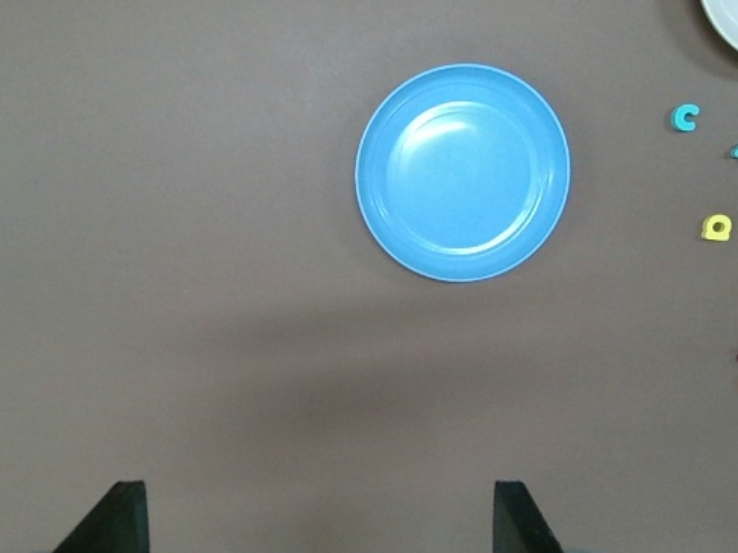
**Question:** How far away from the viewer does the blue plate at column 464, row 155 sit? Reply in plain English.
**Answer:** I'd estimate 55cm.

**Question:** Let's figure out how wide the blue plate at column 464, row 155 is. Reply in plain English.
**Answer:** I'd put it at 20cm.

